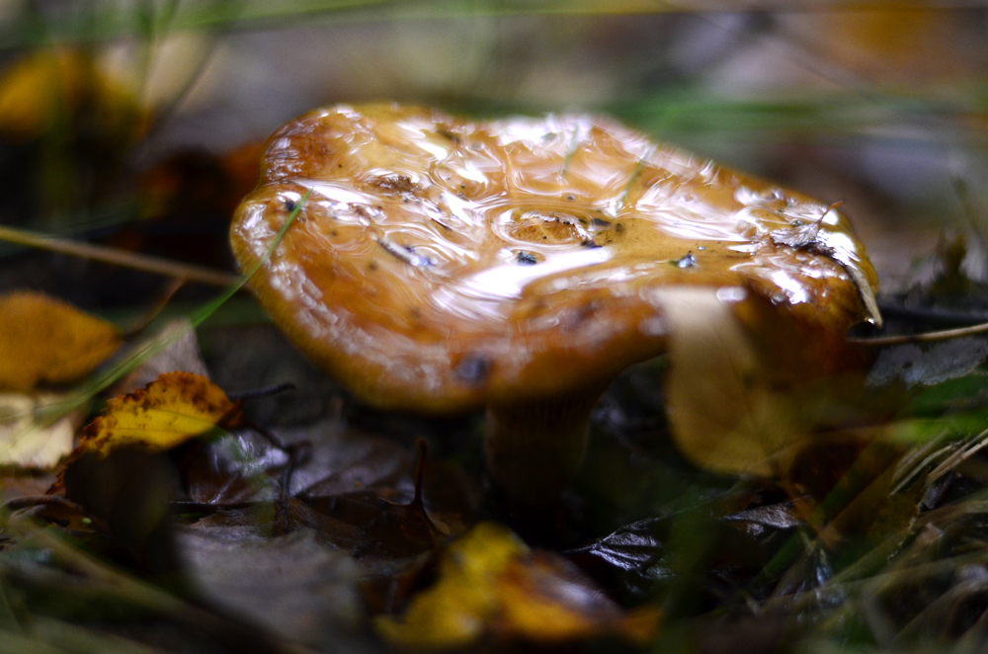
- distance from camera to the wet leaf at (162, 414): 0.121 meters
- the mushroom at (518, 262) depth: 0.109 meters
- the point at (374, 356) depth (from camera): 0.096 meters
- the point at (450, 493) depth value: 0.133 meters
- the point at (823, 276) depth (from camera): 0.109 meters
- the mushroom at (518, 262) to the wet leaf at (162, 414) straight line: 0.055 meters
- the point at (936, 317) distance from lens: 0.138 meters
